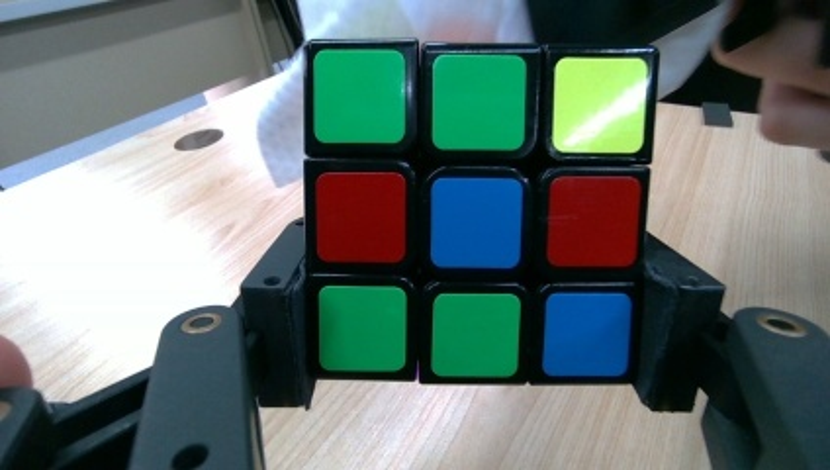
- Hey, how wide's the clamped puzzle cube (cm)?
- 6.1 cm
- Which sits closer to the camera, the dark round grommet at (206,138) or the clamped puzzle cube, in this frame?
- the clamped puzzle cube
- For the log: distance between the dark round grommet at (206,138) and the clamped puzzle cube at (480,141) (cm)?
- 43.6 cm
